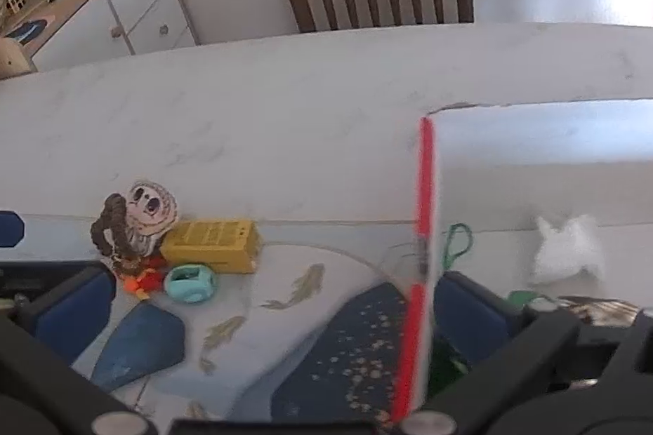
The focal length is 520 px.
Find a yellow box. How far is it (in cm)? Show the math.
Position in the image: (226, 246)
Opposite edges: (210, 220), (210, 267)
Size in pixels = 267 - 220 = 47 px
Physical size ≈ 3.6 cm
Distance = focal length · physical size / size in pixels = 520 · 3.6 / 47 = 39.8 cm
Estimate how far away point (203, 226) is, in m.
0.402
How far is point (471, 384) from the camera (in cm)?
6.5
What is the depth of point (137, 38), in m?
1.202
